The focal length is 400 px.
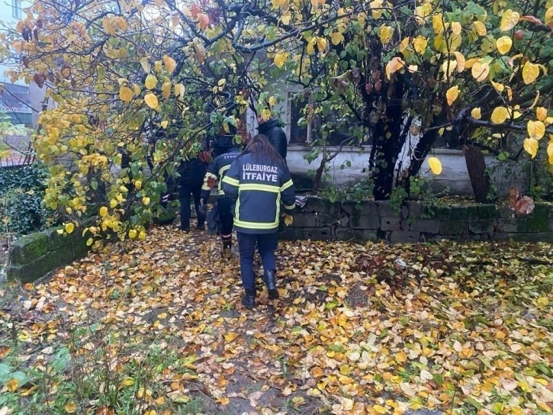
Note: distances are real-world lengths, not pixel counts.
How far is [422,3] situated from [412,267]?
299 centimetres

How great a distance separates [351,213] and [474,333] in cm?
268

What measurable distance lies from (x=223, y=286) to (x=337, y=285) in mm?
1281

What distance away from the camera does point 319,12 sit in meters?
3.79

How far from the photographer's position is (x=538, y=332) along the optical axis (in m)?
3.58

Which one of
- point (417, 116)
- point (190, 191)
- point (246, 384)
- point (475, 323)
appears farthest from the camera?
point (190, 191)

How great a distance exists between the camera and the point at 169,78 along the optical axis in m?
3.38

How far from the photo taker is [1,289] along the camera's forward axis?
165 inches

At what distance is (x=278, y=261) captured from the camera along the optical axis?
5.24 meters

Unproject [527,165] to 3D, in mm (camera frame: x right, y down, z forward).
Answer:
(4064, -685, 6551)

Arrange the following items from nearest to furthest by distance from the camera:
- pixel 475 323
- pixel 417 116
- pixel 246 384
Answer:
pixel 246 384 → pixel 475 323 → pixel 417 116

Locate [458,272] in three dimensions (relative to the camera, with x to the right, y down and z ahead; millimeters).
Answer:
(2168, 779, 4830)

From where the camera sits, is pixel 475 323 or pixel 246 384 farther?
pixel 475 323

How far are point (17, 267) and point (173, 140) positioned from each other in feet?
7.02

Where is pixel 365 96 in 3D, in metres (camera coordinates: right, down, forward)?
(1.16, -1.44, 5.24)

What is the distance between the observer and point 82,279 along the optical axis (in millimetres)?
4732

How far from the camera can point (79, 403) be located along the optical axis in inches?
97.6

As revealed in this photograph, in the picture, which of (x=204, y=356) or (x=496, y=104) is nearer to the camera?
(x=204, y=356)

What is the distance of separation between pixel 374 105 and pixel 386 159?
3.00ft

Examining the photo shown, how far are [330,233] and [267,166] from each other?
2.42m

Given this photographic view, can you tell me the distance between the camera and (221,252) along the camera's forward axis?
546cm

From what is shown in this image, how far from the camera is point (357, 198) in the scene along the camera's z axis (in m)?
5.95
